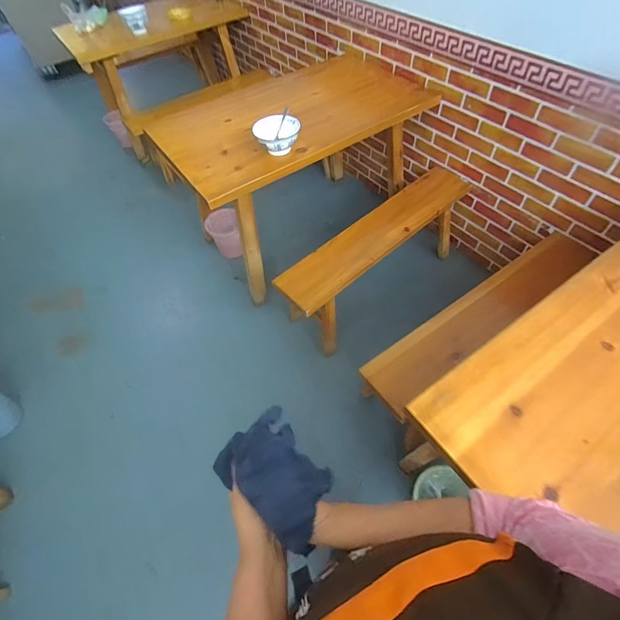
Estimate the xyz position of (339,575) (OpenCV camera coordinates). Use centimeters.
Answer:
(2.9, 26.5, 35.8)

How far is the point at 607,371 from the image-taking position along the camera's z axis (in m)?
0.801

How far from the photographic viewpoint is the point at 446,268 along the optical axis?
2016 mm

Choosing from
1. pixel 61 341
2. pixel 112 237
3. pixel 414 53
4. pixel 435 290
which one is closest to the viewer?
pixel 414 53

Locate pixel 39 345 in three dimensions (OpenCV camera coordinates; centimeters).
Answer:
(-132.7, 17.5, 175.3)

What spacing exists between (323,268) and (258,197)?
91.0cm

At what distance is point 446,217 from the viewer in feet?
5.739

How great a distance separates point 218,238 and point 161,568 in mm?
1495

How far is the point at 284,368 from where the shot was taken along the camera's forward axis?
1.961m

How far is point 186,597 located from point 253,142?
1.698 metres

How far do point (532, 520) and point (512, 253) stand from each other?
156.8 cm

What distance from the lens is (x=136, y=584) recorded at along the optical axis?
4.091 feet

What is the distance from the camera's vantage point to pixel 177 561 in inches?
52.26

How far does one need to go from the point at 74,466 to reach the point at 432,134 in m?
2.211

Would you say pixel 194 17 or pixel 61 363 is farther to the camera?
pixel 194 17

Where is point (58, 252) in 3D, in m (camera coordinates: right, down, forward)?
(-1.556, -0.355, 2.211)

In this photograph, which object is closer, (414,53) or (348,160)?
(414,53)

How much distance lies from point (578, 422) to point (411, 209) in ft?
3.598

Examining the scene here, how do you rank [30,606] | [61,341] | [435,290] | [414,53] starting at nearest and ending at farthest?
[30,606]
[414,53]
[61,341]
[435,290]

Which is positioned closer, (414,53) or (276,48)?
(414,53)

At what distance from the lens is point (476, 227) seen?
177.7cm

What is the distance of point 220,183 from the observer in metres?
1.321

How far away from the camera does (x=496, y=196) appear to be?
63.31 inches
